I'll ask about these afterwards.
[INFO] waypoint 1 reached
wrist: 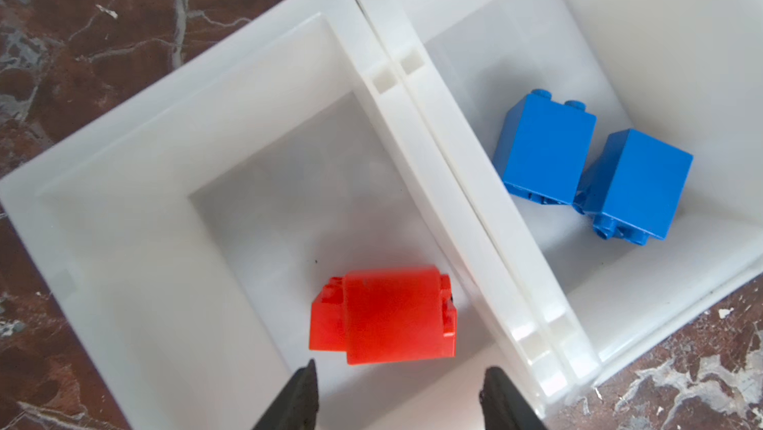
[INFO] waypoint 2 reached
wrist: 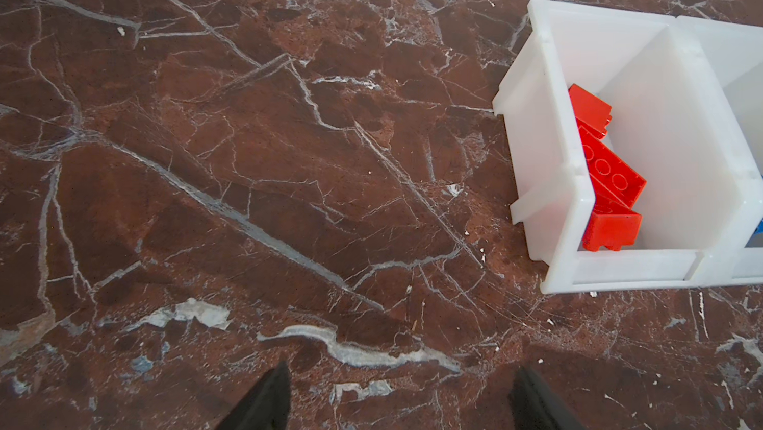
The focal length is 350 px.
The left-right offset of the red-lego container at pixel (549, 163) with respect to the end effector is 9.7 cm right.
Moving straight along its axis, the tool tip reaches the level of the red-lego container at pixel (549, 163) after 14.1 cm.
